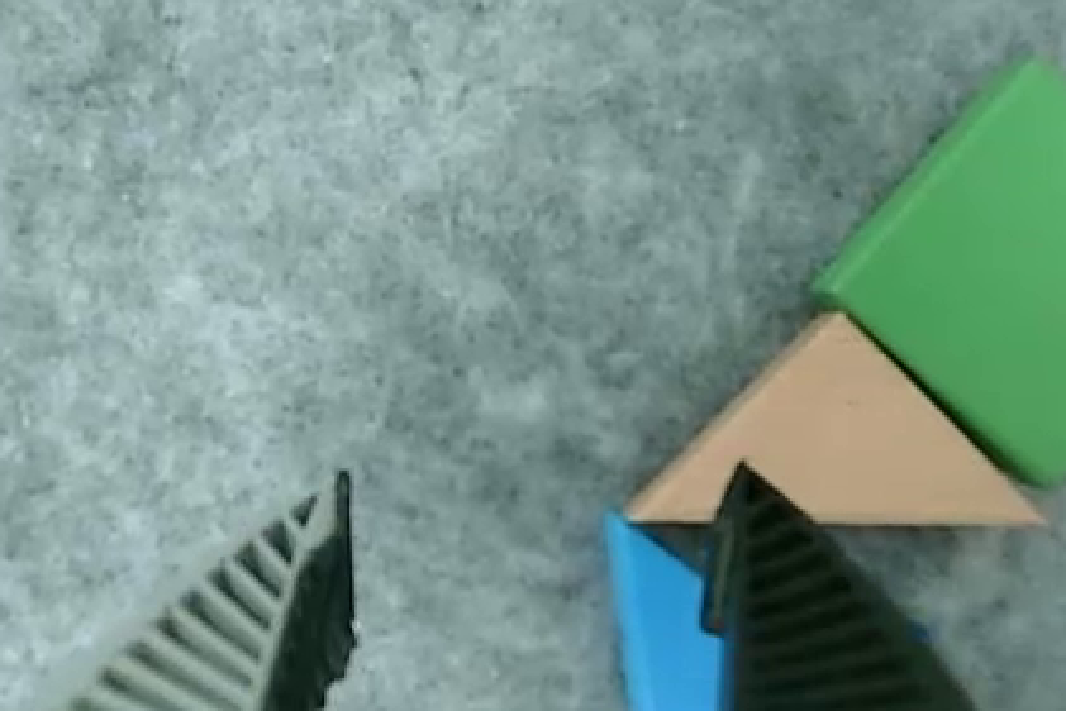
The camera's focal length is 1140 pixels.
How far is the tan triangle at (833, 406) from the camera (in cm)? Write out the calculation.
True size ≈ 2.4 cm
Opposite edges: (833, 315), (833, 522)
Apparent size = 522 - 315 = 207 px
Depth = focal length * true size / apparent size = 1140 * 2.4 / 207 = 13.2 cm
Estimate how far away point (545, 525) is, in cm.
13.9
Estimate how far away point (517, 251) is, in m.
0.138
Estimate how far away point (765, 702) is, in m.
0.099
